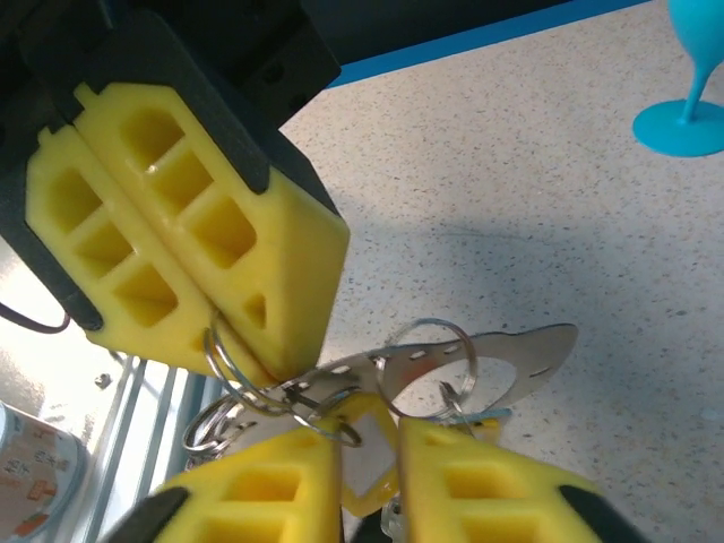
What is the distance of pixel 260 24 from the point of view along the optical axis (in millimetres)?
115

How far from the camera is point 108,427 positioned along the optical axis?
324 mm

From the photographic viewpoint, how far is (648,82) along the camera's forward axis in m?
0.411

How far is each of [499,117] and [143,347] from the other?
1.397 ft

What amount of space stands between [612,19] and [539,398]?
0.462m

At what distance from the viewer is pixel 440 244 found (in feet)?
1.157

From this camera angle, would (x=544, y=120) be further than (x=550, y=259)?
Yes

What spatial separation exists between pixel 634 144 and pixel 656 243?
0.110 metres

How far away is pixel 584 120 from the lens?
400 millimetres

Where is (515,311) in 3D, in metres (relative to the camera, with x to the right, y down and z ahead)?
(0.103, 0.024, 0.300)

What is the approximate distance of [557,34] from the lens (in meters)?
0.501

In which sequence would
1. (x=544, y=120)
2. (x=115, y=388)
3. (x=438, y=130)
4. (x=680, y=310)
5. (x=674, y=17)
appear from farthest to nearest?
(x=438, y=130), (x=544, y=120), (x=115, y=388), (x=674, y=17), (x=680, y=310)

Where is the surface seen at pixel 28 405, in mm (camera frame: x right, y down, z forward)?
(-275, 107, 360)

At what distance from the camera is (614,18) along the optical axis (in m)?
0.492

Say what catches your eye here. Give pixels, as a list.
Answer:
- yellow tag (362, 434)

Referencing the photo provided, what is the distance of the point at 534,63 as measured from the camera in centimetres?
47.6

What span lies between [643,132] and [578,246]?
137 mm

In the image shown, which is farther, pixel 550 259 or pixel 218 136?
pixel 550 259
